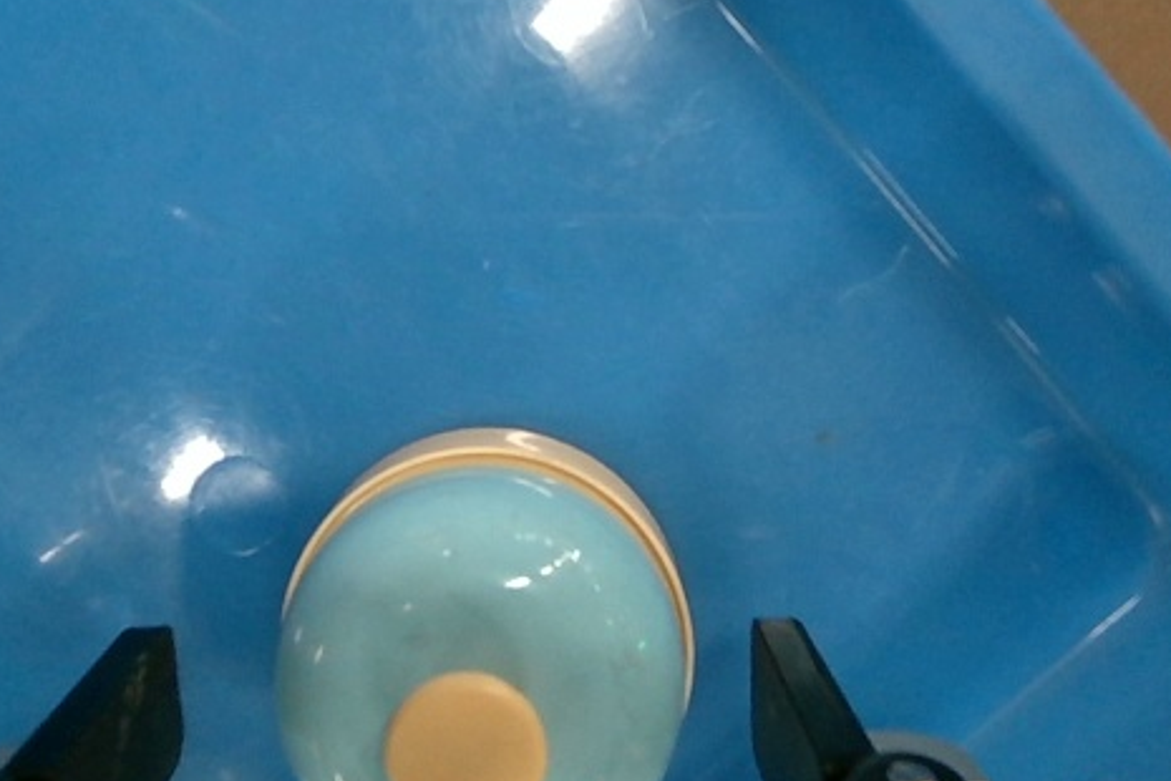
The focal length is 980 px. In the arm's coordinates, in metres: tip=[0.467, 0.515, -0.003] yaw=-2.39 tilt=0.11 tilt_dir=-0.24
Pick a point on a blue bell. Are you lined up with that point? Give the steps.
Blue bell: at (487, 678)
Going straight down, the gripper lands at: (465, 641)
Offset right in the picture ≈ 0.006 m
Offset up in the picture ≈ 0.007 m, after correcting for the viewing angle (in raw pixels, the point is below the landing spot)
Picture right, in the arm's axes = (cos(yaw), sin(yaw)) = (cos(-2.39), sin(-2.39)) = (-0.731, -0.683)
Picture up, in the arm's axes = (-sin(yaw), cos(yaw)) = (0.683, -0.731)
Move = offset right × picture right + offset up × picture up = 0.006 × (-0.731, -0.683) + 0.007 × (0.683, -0.731) = (0.000, -0.009) m
Goal = tip + move = (0.467, 0.515) + (0.000, -0.009) = (0.467, 0.506) m
Length of the move = √(0.000² + (-0.009)²) = 0.009 m
Lined up (within 0.02 m)? 0.009 < 0.02, so yes
